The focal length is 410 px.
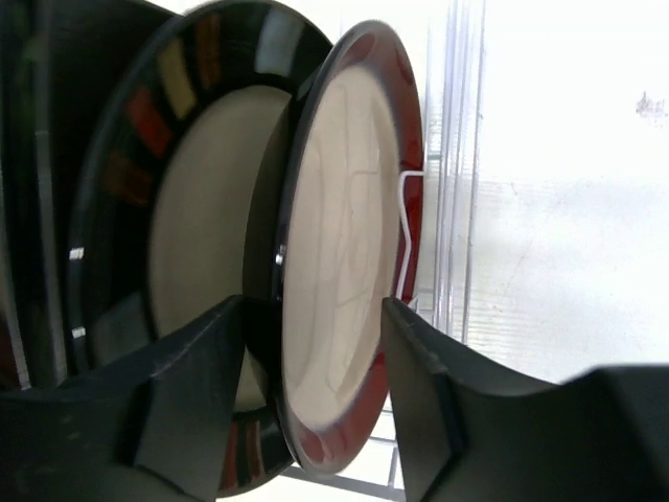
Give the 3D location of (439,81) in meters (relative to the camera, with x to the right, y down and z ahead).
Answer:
(0.076, -0.123, 0.284)

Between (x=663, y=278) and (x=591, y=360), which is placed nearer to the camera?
(x=663, y=278)

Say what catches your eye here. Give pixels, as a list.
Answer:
- rack wire [460,210]

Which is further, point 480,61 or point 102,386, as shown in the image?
point 480,61

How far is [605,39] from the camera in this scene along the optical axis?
25.4 cm

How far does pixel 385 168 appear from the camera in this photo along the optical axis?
0.789 feet

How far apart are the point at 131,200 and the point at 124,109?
0.028 m

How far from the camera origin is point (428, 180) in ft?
0.976

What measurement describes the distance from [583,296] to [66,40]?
1.031ft

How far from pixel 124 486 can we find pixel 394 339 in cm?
7.7

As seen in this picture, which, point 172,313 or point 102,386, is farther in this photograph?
point 172,313

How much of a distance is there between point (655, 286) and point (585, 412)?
30.2 cm

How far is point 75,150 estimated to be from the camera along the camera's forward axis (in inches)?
4.65

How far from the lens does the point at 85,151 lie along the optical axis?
0.120 meters

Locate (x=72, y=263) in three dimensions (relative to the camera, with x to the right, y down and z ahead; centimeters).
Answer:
(-7.5, 0.2, 11.7)

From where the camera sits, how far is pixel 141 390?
68mm

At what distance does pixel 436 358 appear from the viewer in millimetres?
87

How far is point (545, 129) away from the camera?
0.271 meters
